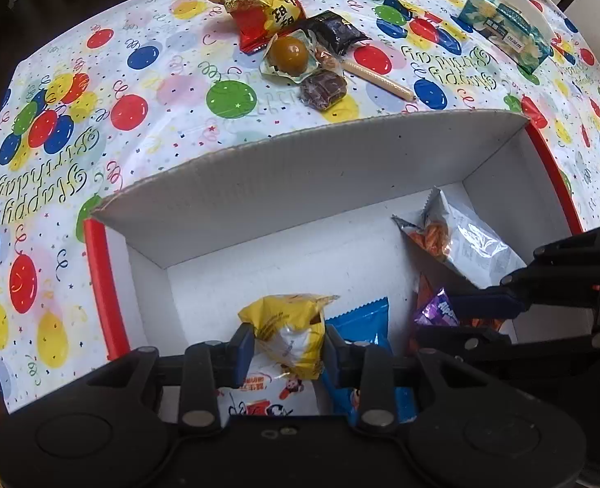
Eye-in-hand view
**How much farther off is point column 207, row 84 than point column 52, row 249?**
It's 6.0 centimetres deeper.

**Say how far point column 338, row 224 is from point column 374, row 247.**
Just about 3.3 centimetres.

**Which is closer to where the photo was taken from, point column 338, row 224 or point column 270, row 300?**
Point column 270, row 300 sits closer.

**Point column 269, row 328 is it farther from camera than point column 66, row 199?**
no

